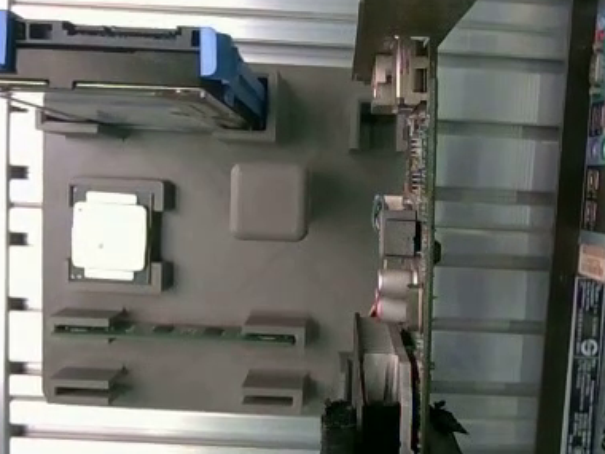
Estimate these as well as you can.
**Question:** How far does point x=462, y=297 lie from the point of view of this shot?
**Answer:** Its depth is about 37.5cm.

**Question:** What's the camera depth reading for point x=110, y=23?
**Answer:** Approximately 38.1cm.

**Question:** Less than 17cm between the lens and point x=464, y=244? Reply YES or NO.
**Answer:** NO

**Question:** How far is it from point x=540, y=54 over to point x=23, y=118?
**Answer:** Roughly 31.0cm in a straight line.

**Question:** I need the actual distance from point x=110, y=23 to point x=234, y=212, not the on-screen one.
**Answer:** That's roughly 20.6cm.

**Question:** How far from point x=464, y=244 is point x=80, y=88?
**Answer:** My estimate is 23.6cm.

